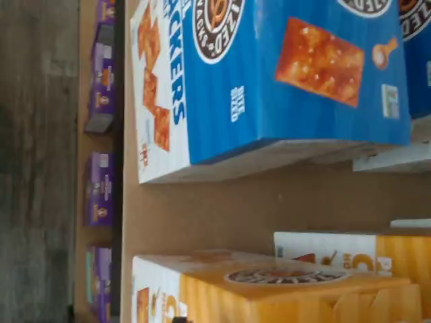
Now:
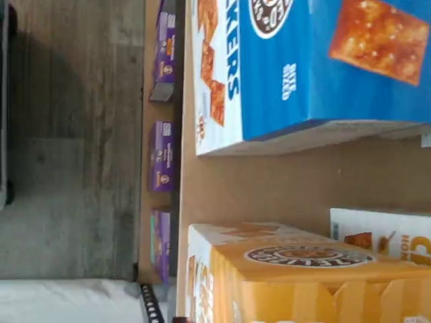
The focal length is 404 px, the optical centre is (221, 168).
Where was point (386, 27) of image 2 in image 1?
[327, 52]
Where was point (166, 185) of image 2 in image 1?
[104, 218]
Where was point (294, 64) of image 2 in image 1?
[242, 87]
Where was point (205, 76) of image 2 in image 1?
[148, 103]
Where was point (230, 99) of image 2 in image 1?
[176, 124]
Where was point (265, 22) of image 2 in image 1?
[210, 48]
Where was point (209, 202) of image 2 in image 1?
[153, 232]
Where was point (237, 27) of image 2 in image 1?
[181, 53]
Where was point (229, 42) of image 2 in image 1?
[173, 69]
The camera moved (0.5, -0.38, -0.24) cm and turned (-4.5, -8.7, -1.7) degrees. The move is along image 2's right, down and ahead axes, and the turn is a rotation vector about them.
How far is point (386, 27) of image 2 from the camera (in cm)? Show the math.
In image 1: (327, 52)
Lens distortion: small
With the camera's turn undone = (327, 52) rotated by (4.5, 8.7, 1.7) degrees = (404, 14)
Parallax in x = 404 - 386 = 18 px
Pixels from centre = 404 - 221 = 183 px
Depth = (focal length * move right - pixels from centre * move ahead) / parallax = (404 * 0.5 - 183 * (-0.24)) / 18 = (202 - (-43.92)) / 18 = 245.92 / 18 = 13.7 cm
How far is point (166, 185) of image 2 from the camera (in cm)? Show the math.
In image 1: (104, 218)
Lens distortion: small
With the camera's turn undone = (104, 218) rotated by (4.5, 8.7, 1.7) degrees = (168, 182)
Parallax in y = 182 - 185 = -3 px, too small to triangulate
Depth by eye ≈ 78.4 cm
